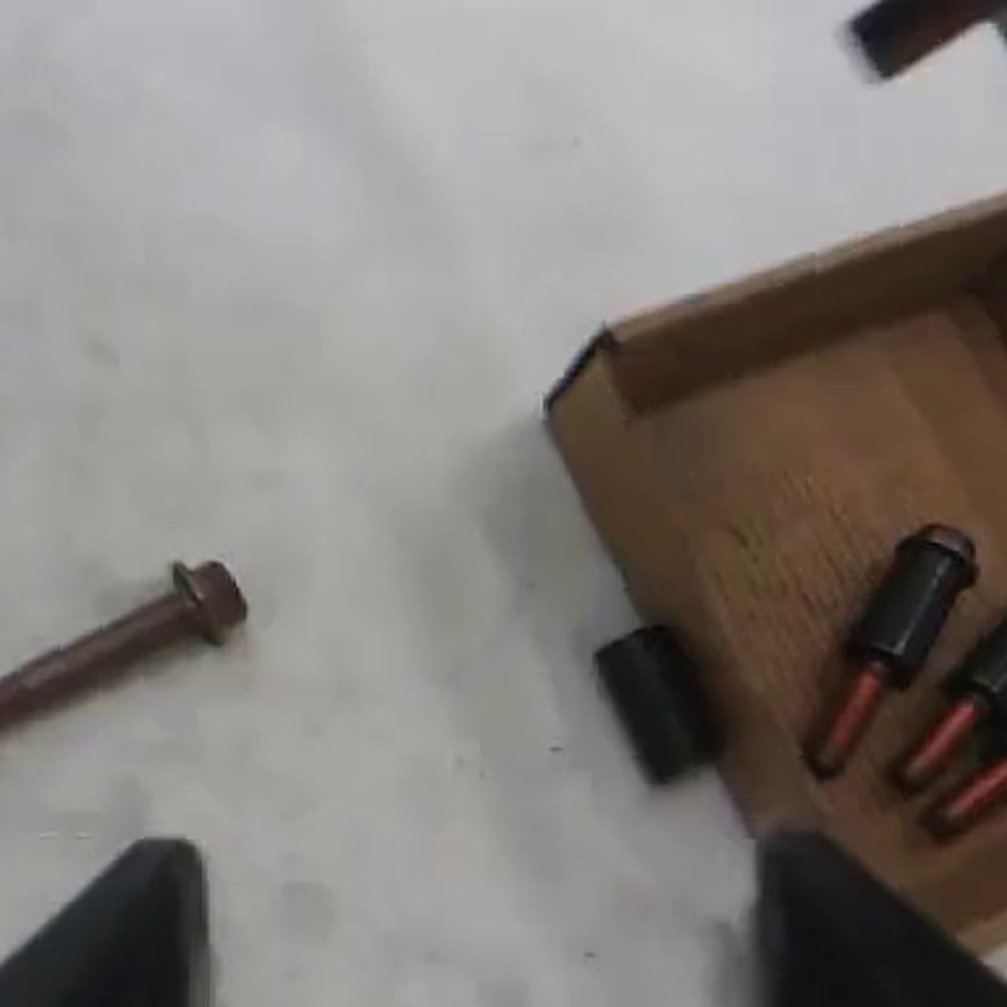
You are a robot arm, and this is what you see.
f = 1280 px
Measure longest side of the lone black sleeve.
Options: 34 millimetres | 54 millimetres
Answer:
34 millimetres
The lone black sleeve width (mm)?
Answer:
21 millimetres
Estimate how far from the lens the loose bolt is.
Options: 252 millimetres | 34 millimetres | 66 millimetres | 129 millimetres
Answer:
252 millimetres
